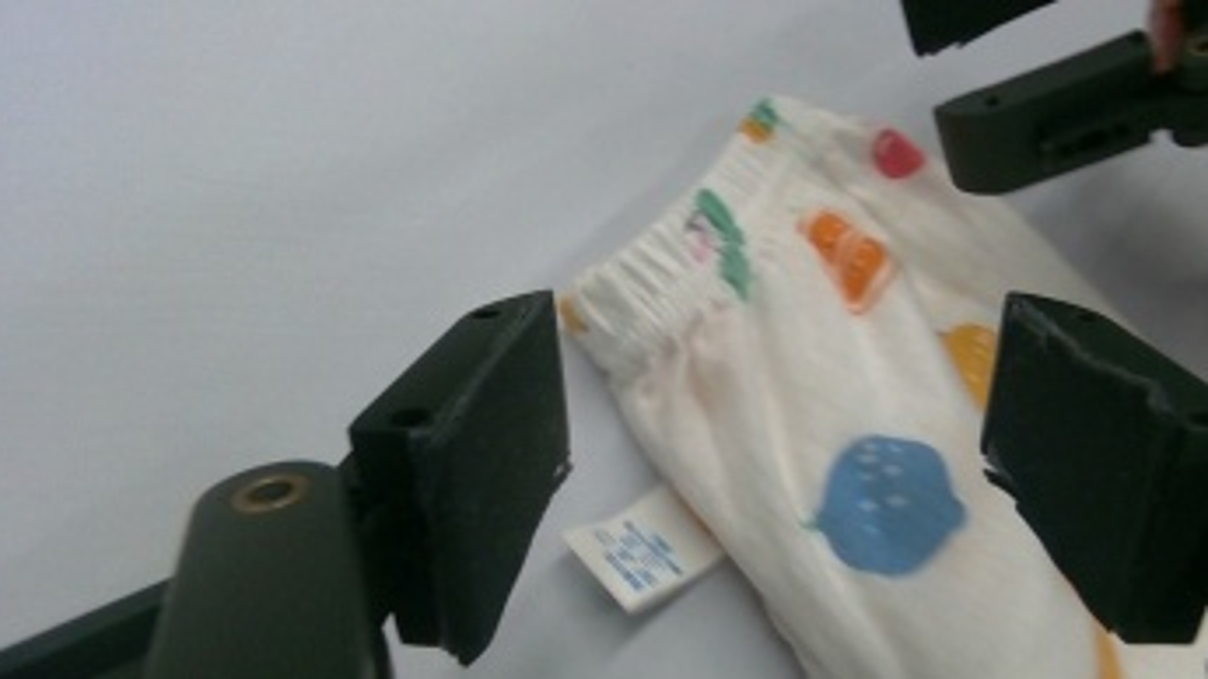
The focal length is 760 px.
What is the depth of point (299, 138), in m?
0.177
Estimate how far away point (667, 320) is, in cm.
16.3
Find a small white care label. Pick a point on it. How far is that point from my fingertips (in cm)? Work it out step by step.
Where the fingertips would meet: pixel (754, 387), depth ≈ 10.8 cm
Small white care label: pixel (639, 558), depth ≈ 15.3 cm
Ahead = object depth - fingertip depth = 15.3 - 10.8 = 4.5 cm
Right of the fingertips ≈ -2.1 cm
Down from the fingertips ≈ 3.2 cm
Total distance = sqrt(ahead^2 + right^2 + down^2) = sqrt(4.5^2 + (-2.1)^2 + 3.2^2) = 5.9 cm
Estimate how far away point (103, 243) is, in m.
0.153
